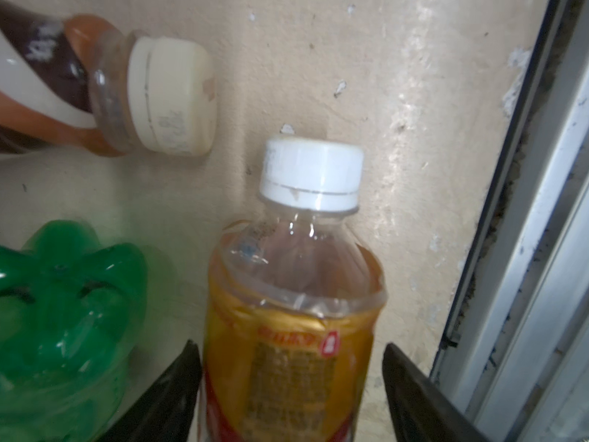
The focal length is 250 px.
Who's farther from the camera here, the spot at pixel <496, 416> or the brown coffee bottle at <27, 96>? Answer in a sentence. In terms of distance to the camera, between the spot at pixel <496, 416> and the brown coffee bottle at <27, 96> the larger belongs to the spot at pixel <496, 416>.
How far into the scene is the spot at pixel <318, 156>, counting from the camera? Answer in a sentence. The distance between the lens and the spot at pixel <318, 156> is 62 millimetres.
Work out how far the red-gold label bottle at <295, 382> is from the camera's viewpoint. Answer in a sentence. The distance from the camera to the red-gold label bottle at <295, 382> is 65 millimetres.
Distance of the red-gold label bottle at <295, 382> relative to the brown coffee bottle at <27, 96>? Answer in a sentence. The actual distance between the brown coffee bottle at <27, 96> and the red-gold label bottle at <295, 382> is close to 95 millimetres.
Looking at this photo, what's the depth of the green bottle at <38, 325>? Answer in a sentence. The distance between the lens and the green bottle at <38, 325> is 73 millimetres.
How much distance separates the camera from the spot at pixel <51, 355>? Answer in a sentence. From the lens, the spot at pixel <51, 355> is about 74 millimetres away.
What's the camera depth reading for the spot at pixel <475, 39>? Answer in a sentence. The spot at pixel <475, 39> sits 84 millimetres from the camera.
